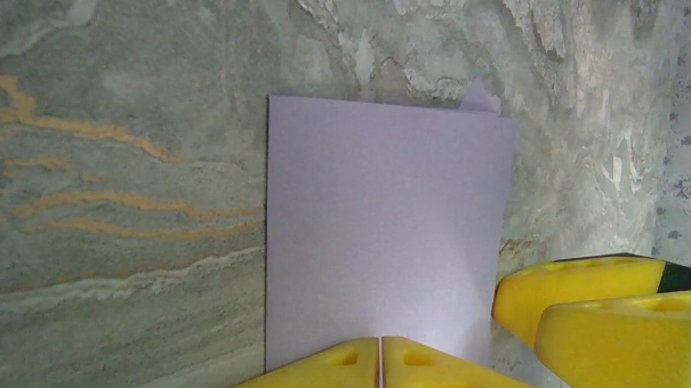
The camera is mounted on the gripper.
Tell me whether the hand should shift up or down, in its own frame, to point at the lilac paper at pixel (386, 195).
Up.
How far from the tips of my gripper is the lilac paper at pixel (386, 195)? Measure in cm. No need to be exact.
About 4 centimeters.
